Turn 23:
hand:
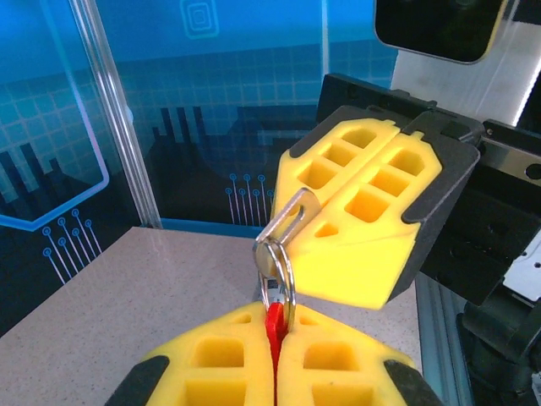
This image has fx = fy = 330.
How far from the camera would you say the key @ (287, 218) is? 9.2 cm
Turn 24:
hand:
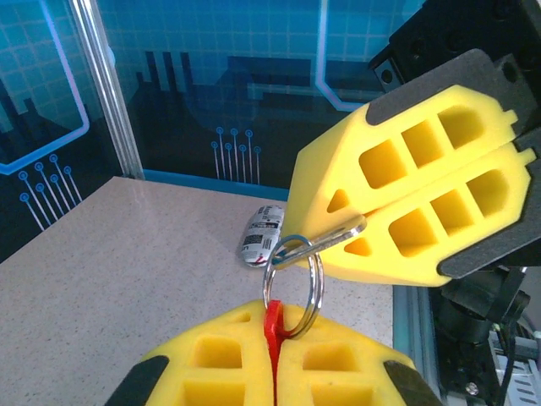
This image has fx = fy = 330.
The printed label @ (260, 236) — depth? 59.7 cm
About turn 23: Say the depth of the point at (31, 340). 57.1 cm
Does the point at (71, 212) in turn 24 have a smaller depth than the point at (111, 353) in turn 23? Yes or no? No
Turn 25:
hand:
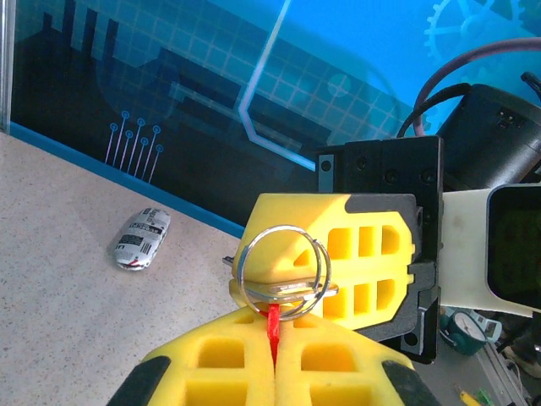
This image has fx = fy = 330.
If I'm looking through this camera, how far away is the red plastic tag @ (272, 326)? 7.5 cm
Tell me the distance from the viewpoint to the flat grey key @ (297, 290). 8.7 cm
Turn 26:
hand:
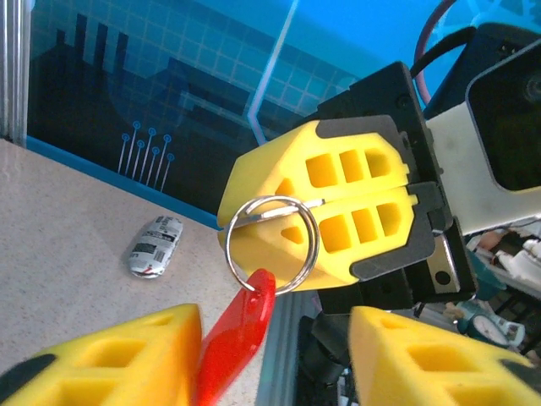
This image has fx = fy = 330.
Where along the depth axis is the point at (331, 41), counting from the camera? 59.6 cm
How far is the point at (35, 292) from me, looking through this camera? 45.9 cm
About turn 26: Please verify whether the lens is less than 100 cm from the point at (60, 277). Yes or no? Yes
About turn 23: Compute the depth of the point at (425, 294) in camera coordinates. 57.2 cm
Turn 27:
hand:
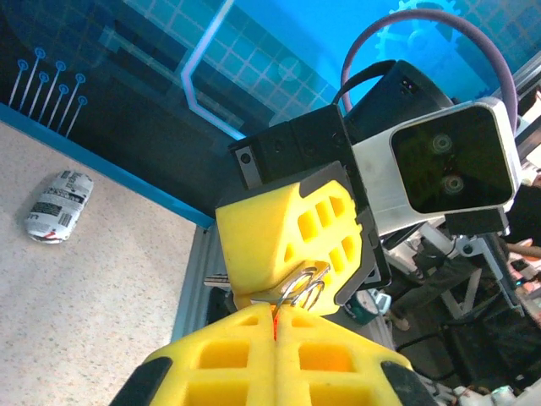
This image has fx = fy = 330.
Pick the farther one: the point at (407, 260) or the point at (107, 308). The point at (407, 260)
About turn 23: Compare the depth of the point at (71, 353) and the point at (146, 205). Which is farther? The point at (146, 205)
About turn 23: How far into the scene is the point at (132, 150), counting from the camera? 82.4 cm
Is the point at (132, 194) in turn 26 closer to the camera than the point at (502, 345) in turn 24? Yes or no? No
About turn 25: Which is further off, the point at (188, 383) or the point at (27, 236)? The point at (27, 236)
